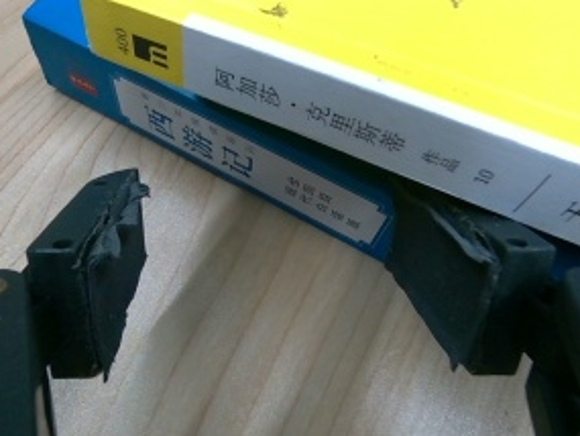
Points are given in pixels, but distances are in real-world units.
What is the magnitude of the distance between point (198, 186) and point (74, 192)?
3.8 centimetres

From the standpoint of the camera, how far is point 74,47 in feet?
0.396

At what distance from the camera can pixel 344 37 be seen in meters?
0.074

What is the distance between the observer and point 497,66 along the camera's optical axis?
7.5 centimetres

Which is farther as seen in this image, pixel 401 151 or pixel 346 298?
pixel 346 298

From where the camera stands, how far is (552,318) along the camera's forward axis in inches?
2.84

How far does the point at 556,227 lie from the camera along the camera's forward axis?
79 mm

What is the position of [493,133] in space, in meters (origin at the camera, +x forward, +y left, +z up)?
(0.069, -0.030, 0.013)

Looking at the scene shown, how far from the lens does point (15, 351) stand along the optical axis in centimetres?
5.2

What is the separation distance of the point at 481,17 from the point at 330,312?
0.245 ft

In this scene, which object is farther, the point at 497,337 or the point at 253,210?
the point at 253,210

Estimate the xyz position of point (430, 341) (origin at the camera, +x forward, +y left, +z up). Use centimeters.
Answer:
(11.8, -3.5, -3.2)

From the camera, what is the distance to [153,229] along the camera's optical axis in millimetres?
124

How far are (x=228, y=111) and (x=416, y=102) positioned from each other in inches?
2.17

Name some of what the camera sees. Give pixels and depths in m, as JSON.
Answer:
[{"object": "yellow book", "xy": [420, 49], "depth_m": 0.075}, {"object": "blue book", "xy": [237, 159], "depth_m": 0.123}]

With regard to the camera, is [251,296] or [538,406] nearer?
[538,406]

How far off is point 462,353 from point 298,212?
0.060 m

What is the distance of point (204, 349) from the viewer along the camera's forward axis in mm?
110
